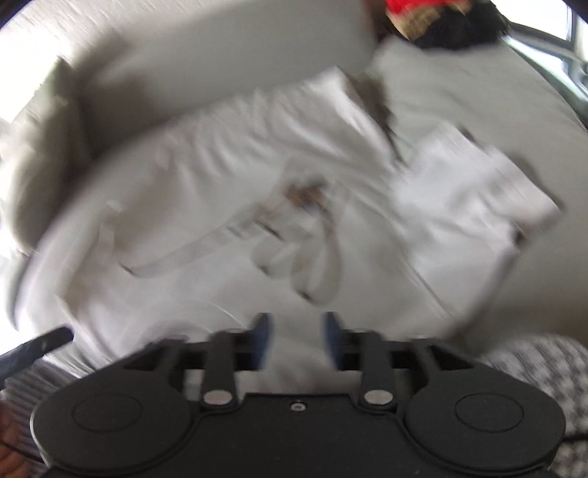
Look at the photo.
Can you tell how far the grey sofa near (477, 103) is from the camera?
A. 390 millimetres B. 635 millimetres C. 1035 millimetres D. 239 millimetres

D

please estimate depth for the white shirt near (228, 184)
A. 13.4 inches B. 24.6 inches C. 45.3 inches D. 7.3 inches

A

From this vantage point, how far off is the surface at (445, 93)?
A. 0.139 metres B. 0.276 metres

B

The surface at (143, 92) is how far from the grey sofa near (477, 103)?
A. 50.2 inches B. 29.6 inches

B

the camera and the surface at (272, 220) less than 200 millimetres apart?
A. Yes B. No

B

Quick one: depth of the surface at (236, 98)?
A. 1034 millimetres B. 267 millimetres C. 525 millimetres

C

